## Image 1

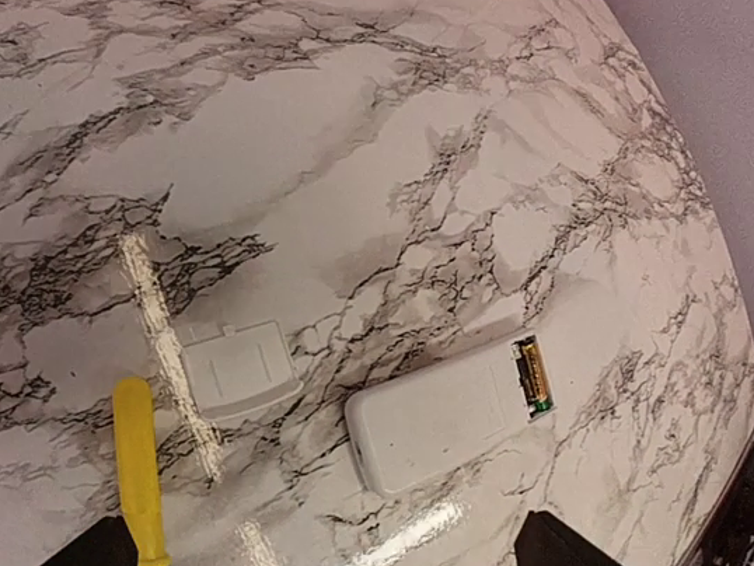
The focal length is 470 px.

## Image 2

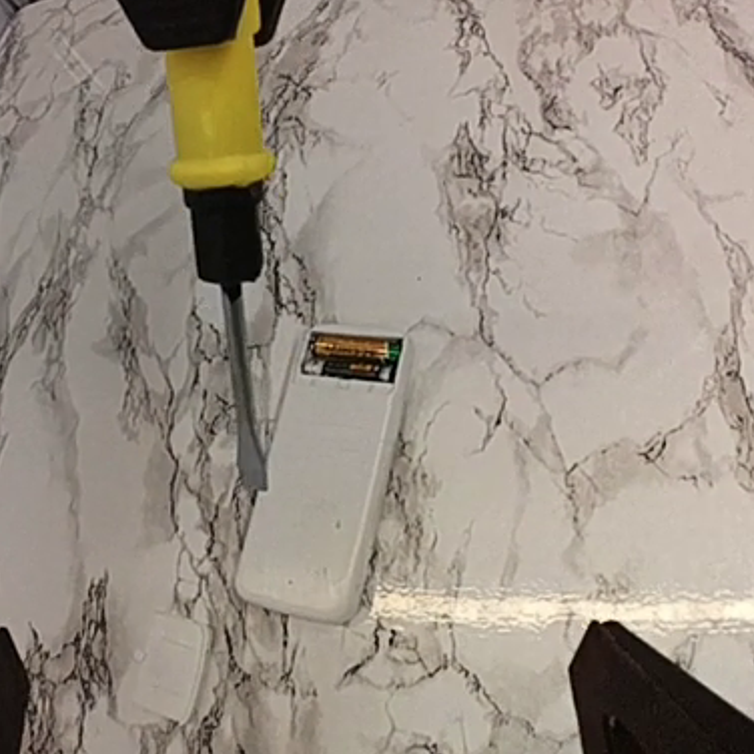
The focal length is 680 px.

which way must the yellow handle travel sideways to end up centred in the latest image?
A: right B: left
A

